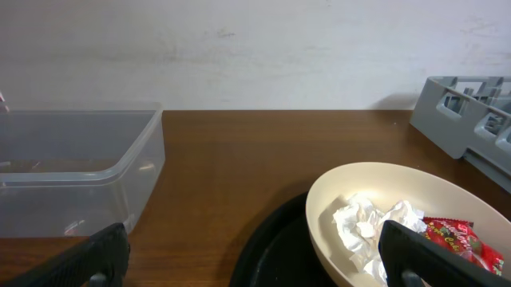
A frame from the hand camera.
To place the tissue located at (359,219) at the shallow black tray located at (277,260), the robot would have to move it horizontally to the left in the image.
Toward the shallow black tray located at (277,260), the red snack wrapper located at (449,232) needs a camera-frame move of 183 mm left, 29 mm down and 1 mm forward.
